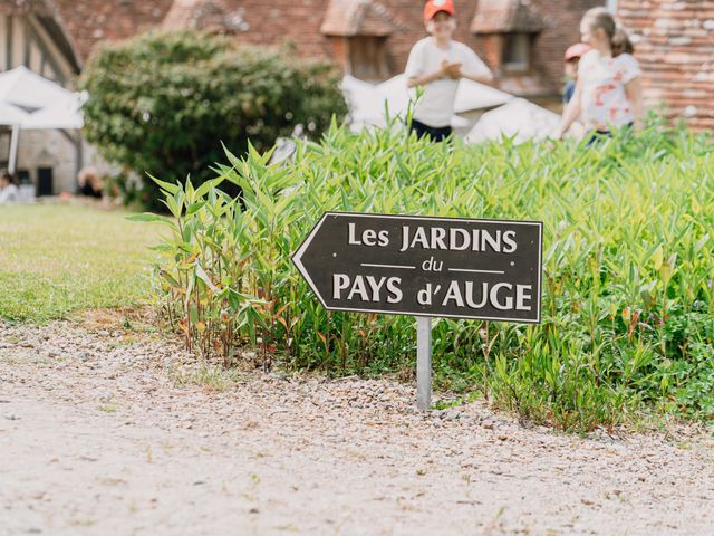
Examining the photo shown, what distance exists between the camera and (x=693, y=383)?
23.6 ft

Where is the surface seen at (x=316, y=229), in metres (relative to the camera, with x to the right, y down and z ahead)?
(-0.20, -0.19, 6.82)

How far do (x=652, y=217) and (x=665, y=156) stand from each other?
313 cm

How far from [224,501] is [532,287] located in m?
2.17

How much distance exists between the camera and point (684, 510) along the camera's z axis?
5.68m

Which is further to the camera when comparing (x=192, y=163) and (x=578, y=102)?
(x=192, y=163)

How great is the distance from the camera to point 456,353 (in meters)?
7.54

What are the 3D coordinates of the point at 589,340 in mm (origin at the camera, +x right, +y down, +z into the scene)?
(1216, 376, 7250)

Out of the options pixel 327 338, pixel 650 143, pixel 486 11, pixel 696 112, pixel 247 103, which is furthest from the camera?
pixel 486 11

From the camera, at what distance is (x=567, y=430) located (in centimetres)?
671

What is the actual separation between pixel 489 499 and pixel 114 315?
3538 mm

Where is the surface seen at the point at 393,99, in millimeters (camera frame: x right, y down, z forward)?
(571, -2643, 21828)

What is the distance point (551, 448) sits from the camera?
251 inches

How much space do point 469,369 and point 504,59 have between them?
91.9ft

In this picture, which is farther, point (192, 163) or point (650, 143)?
point (192, 163)

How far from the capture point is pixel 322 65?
20.7 metres

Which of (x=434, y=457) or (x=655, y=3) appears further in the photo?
(x=655, y=3)

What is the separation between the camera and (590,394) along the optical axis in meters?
6.80

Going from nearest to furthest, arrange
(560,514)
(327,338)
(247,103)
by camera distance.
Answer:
(560,514)
(327,338)
(247,103)

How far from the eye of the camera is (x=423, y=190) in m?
8.58

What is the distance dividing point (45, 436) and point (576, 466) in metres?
2.29

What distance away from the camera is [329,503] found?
16.6 feet

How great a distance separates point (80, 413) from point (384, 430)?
137 cm
